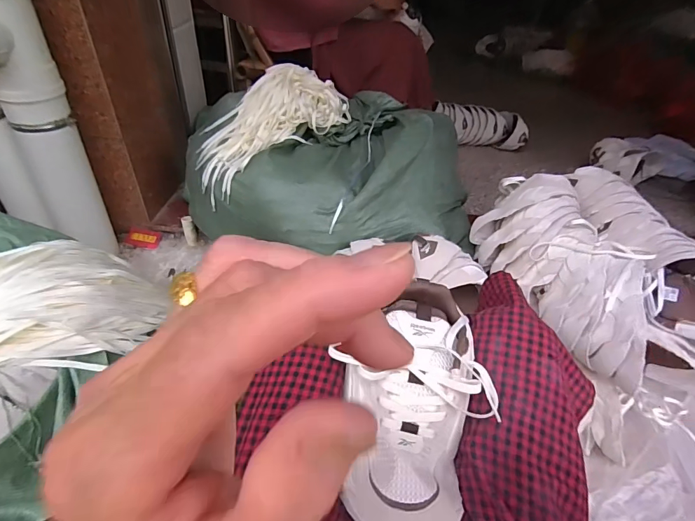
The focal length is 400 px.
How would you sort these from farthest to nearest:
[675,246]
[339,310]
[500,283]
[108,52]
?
[108,52], [675,246], [500,283], [339,310]

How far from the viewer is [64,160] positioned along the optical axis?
84.7 centimetres

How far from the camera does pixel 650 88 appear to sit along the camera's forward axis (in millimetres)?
1637

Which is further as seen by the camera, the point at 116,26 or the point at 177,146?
the point at 177,146

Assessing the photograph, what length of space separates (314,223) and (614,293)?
1.812 ft

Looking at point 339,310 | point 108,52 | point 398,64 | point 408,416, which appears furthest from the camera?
point 398,64

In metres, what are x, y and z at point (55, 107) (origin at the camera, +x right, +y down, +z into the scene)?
(-0.581, -0.305, 0.793)

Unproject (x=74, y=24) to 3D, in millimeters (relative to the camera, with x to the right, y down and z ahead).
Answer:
(-526, -455, 768)

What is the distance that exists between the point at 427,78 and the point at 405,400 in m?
1.137

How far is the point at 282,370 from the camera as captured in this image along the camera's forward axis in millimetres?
398

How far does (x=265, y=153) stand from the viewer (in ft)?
2.730

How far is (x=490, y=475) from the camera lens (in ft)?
1.169

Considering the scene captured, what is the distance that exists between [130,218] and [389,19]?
955 millimetres

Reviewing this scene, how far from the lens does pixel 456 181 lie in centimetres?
98.9

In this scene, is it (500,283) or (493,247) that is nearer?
(500,283)

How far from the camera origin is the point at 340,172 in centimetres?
85.6

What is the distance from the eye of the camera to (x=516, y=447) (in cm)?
35.4

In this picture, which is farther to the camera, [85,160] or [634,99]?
[634,99]

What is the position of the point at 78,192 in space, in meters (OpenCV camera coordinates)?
(-0.605, -0.154, 0.897)

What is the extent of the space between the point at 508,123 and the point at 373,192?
0.968 m

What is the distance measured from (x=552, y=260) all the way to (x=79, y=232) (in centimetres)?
103.6

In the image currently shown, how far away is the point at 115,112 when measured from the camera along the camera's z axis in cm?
87.9

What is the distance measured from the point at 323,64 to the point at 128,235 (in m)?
0.748
